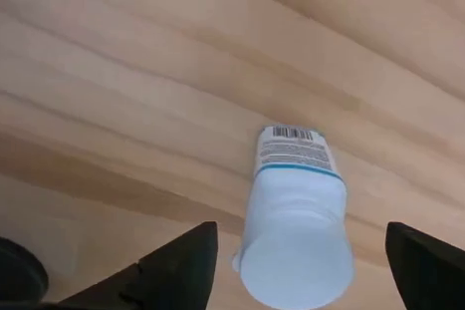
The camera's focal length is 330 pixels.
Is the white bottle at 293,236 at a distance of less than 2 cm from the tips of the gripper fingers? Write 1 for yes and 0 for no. 1
